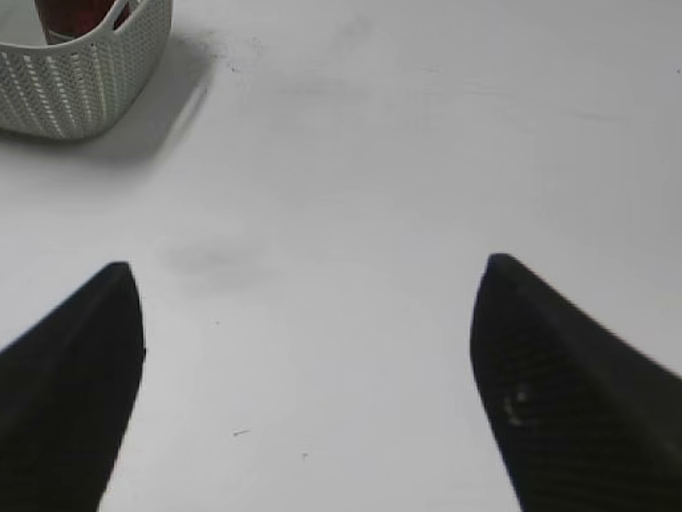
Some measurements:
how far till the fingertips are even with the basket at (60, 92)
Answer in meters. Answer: I'd say 0.248m.
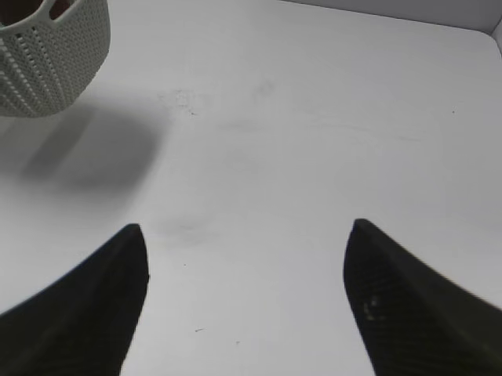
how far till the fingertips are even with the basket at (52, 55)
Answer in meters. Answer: I'd say 0.201m.
